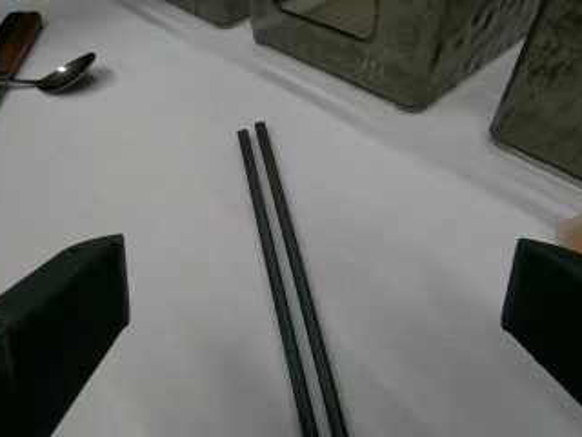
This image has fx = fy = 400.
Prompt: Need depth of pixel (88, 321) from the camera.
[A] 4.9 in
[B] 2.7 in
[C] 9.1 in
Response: B

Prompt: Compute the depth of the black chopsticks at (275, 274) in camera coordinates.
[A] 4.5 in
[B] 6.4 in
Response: B

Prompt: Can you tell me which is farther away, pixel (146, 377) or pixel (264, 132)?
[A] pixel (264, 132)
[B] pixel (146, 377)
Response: A

